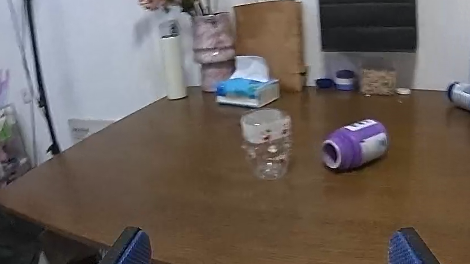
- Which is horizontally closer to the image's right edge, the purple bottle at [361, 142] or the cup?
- The purple bottle
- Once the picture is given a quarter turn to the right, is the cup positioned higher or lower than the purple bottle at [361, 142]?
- Higher
